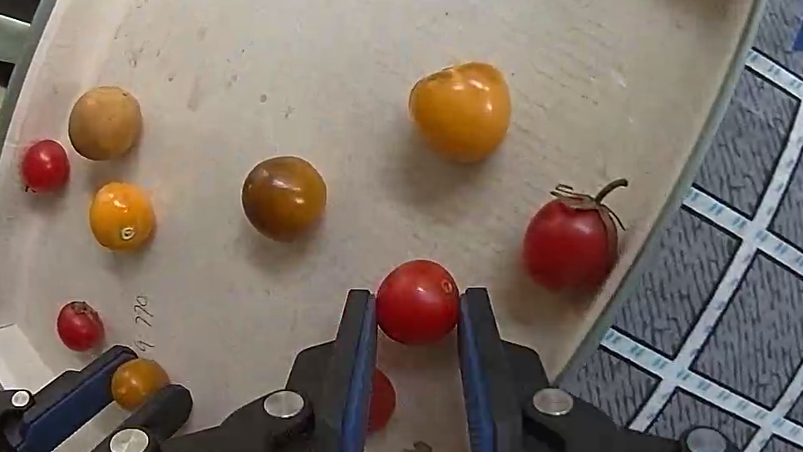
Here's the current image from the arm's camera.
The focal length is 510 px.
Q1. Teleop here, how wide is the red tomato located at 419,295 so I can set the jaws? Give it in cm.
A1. 1.9 centimetres

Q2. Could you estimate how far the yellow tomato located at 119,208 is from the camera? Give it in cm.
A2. 14.9 centimetres

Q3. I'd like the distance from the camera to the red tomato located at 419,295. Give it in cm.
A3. 11.6 centimetres

